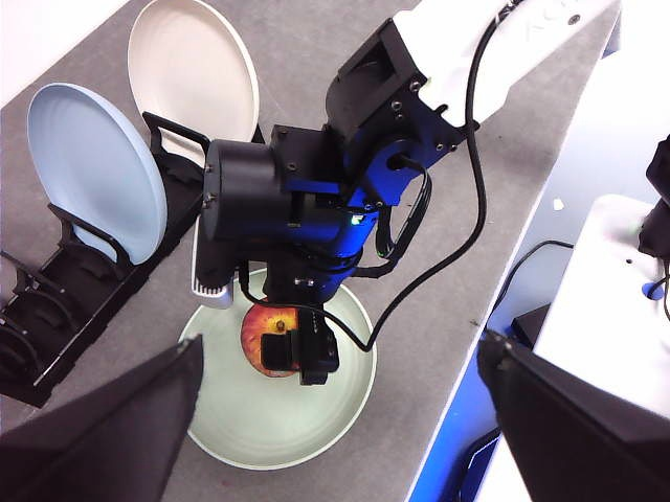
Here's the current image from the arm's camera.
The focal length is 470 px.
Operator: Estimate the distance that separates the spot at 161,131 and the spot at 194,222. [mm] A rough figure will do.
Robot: Close to 128 mm.
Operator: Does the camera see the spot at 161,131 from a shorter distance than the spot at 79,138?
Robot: no
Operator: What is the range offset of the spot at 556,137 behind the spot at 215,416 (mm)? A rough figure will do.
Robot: 132 mm more distance.
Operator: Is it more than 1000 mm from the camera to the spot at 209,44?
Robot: no
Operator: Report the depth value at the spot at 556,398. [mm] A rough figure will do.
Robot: The depth is 94 mm.
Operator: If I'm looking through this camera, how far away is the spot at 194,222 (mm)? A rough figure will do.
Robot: 587 mm.
